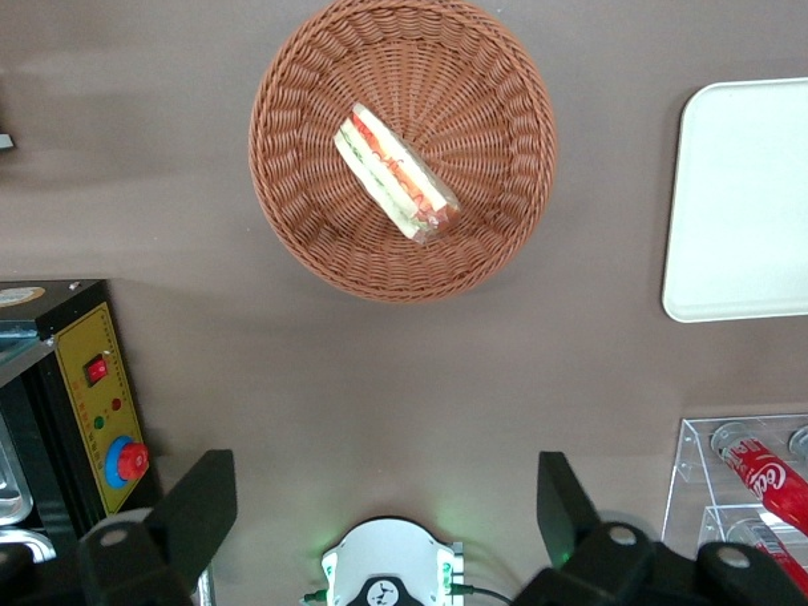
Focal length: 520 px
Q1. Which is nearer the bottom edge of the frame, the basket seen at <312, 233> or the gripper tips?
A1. The gripper tips are nearer the bottom of the frame than the basket seen at <312, 233>.

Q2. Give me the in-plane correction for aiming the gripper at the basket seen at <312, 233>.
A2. Shift it 10.6 cm left and 5.2 cm up.

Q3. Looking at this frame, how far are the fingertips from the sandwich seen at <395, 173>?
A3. 33.4 cm from the fingertips.

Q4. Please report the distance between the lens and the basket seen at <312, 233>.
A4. Estimated at 53.8 cm.

